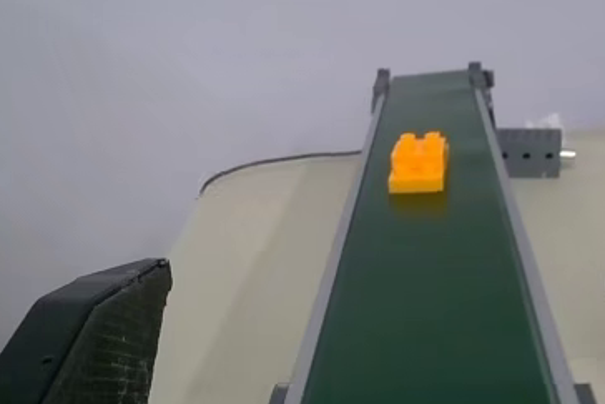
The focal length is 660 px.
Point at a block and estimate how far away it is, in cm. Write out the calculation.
Position in the image: (418, 162)
Edges: (391, 162), (446, 162)
Size in pixels = 446 − 391 = 55 px
Real size ≈ 3.0 cm
Distance from the camera = focal length × real size / size in pixels = 660 × 3.0 / 55 = 36.0 cm
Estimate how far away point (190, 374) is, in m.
0.370
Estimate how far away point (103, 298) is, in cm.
8.0
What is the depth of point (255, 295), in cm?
44.5
